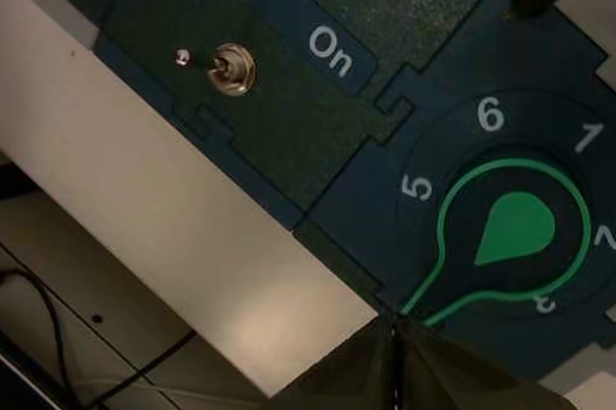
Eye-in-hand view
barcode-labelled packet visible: No.
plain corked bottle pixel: Not in this picture.
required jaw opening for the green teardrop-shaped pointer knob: 1.9 centimetres.
